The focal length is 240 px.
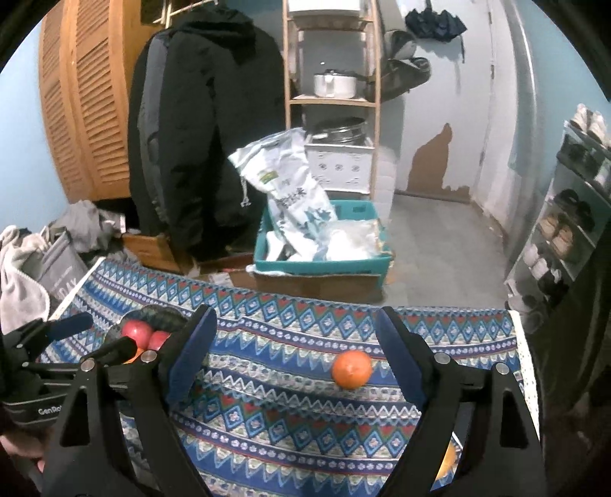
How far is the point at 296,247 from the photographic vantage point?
62.8 centimetres

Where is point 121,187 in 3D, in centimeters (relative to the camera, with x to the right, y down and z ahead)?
(-71.1, -24.2, 74.8)

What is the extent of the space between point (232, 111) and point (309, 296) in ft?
1.829

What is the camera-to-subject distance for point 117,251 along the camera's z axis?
0.889 metres

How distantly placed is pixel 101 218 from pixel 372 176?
1.185m

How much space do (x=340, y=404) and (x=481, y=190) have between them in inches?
71.69

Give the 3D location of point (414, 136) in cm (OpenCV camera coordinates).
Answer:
(79.0, -73.7, 130.0)

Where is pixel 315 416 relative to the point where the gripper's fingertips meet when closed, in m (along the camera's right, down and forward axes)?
(0.029, 0.221, 0.163)

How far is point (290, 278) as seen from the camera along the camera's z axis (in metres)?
0.605

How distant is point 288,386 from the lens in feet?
1.076

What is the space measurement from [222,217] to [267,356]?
0.507m

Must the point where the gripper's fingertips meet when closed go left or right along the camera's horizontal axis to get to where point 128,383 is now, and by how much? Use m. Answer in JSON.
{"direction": "left", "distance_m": 0.058}

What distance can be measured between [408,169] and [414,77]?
3.299 feet

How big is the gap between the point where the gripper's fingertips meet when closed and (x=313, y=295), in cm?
52.8

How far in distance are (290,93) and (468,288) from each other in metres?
1.116

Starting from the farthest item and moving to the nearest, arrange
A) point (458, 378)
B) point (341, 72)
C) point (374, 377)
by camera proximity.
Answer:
point (341, 72) → point (374, 377) → point (458, 378)

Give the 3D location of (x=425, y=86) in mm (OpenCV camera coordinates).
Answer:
(824, -1011, 1061)

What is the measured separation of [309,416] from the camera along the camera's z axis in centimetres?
29.2

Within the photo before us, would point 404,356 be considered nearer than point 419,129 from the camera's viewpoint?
Yes

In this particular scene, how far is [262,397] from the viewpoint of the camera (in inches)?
12.16

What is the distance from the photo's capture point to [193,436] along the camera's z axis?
24.7cm

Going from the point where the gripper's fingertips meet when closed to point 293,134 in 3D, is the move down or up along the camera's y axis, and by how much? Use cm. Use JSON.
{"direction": "up", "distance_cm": 34.6}

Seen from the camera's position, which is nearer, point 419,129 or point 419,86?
point 419,86

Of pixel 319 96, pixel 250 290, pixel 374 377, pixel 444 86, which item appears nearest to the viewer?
pixel 374 377

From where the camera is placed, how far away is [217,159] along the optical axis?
620 mm

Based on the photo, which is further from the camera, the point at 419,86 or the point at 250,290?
the point at 419,86

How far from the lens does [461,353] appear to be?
0.332 metres
